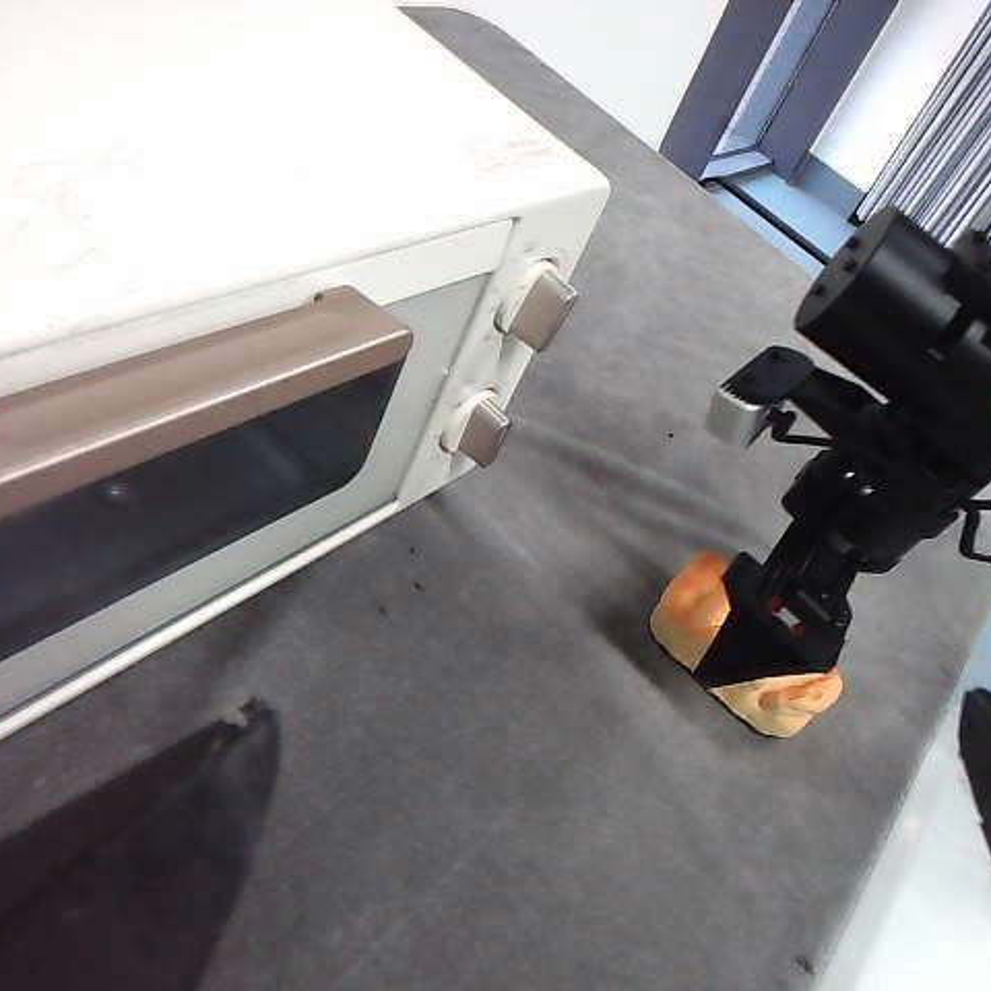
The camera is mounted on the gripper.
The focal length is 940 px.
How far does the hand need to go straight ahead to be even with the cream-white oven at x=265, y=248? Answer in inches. 6
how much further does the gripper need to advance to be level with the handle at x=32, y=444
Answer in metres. 0.08
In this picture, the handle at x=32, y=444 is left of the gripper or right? left
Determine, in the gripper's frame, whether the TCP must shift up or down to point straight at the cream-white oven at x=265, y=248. up
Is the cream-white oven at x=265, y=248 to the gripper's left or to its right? left
